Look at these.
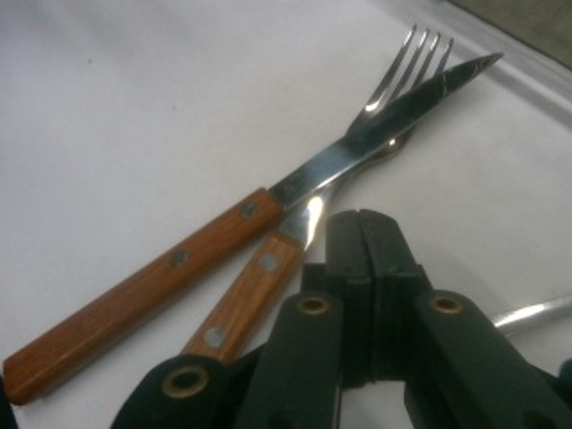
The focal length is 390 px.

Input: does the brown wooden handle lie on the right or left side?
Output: Left.
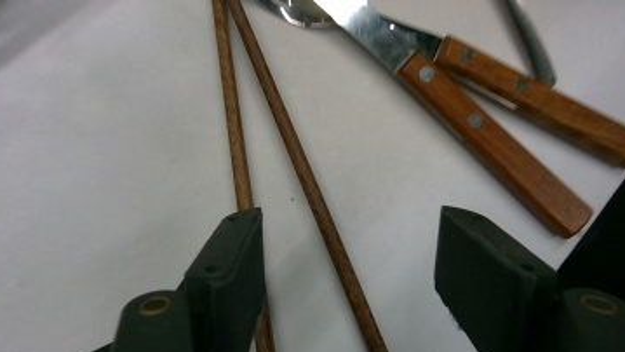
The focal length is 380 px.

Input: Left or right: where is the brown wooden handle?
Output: Right.
